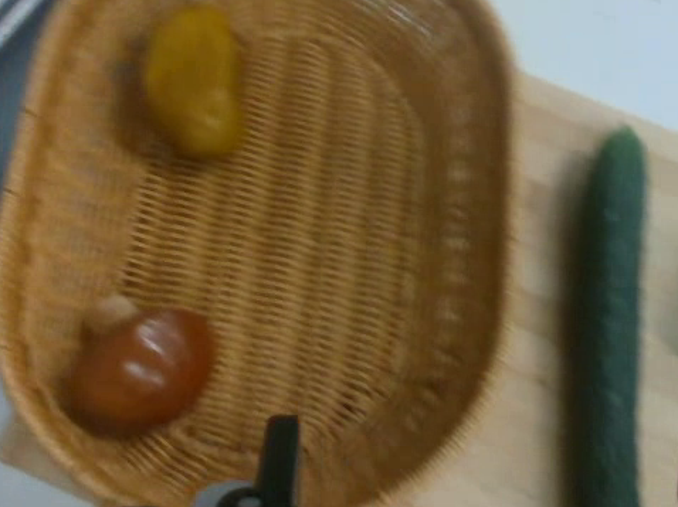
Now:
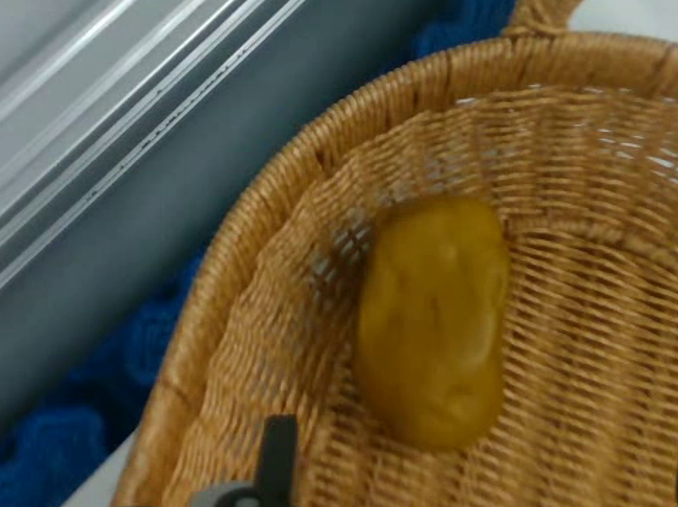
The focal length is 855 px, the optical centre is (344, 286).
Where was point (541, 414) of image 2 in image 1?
[275, 142]
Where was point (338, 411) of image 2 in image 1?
[149, 157]
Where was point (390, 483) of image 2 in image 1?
[184, 191]
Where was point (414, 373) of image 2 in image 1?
[183, 103]
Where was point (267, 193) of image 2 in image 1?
[76, 3]
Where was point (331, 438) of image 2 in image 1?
[148, 172]
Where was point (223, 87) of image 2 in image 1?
[50, 1]
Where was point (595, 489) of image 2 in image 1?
[310, 179]
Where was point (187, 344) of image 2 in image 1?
[37, 90]
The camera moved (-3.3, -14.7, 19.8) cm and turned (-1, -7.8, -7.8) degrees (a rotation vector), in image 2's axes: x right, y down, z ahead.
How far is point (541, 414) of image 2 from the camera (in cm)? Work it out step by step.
In image 1: (275, 142)
Lens distortion: small
Without the rotation = (275, 142) rotated by (1, 7.8, 7.8) degrees = (412, 127)
Parallax in y = 127 - 414 = -287 px
Pixels from centre = 127 - 286 = -159 px
Depth = (focal length * move down - pixels from centre * move ahead) / parallax = (855 * (-14.7) - (-159) * 19.8) / (-287) = (-12568.5 - (-3148.2)) / (-287) = -9420.3 / (-287) = 32.8 cm
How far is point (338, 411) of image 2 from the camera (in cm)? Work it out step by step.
In image 1: (149, 157)
Lens distortion: small
Without the rotation = (149, 157) rotated by (1, 7.8, 7.8) degrees = (288, 127)
Parallax in y = 127 - 411 = -284 px
Pixels from centre = 127 - 286 = -159 px
Depth = (focal length * move down - pixels from centre * move ahead) / parallax = (855 * (-14.7) - (-159) * 19.8) / (-284) = (-12568.5 - (-3148.2)) / (-284) = -9420.3 / (-284) = 33.2 cm
